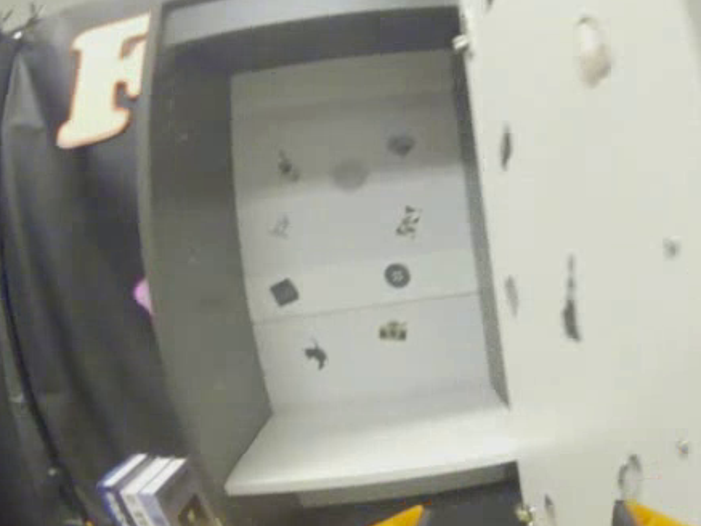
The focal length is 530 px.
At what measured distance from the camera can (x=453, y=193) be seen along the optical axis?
791 mm

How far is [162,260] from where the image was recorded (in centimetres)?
52.1

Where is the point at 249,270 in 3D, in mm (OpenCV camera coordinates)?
(-158, 10, 806)

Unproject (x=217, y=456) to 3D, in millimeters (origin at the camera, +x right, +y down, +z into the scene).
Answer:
(-159, 230, 531)

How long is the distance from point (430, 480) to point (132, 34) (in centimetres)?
116.7

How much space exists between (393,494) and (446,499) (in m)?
0.088

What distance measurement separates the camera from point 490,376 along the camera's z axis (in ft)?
2.509

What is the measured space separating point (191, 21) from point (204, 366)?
0.444m

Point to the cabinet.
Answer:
[186,239]

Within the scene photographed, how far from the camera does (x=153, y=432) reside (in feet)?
3.160

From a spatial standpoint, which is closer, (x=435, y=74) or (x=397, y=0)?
(x=397, y=0)

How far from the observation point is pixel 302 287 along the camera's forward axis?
79.9cm

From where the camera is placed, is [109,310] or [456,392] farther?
[109,310]

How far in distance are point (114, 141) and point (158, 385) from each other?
21.68 inches

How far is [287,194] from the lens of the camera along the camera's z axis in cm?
80.8

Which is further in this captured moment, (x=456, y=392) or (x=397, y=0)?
(x=456, y=392)

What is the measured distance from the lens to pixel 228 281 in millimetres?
723

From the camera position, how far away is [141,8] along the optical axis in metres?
0.992
